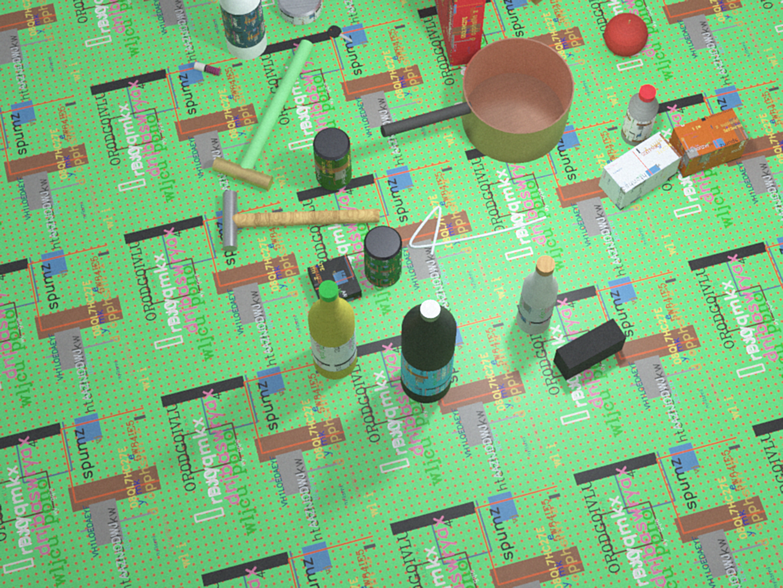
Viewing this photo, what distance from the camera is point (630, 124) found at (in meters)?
2.720

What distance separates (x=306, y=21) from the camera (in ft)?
9.405

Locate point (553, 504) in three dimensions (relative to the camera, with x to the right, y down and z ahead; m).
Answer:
(0.270, 0.349, 2.506)

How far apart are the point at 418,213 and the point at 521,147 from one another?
0.717ft

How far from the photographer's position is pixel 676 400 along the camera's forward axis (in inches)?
101.55

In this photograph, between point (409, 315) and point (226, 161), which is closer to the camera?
point (409, 315)

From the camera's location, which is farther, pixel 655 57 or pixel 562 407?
pixel 655 57

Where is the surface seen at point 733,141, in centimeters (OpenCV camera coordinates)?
(61.3, -27.3, 269.7)

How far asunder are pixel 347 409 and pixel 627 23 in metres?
0.893

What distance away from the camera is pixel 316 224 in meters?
2.702

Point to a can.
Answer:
(333,158)

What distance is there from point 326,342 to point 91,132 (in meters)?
0.683

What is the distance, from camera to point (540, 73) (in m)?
2.811

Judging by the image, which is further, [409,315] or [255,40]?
[255,40]

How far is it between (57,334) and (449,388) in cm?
68.8

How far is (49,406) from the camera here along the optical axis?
2574mm

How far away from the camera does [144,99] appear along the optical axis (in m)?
2.816

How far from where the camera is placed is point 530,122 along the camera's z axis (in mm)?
2792
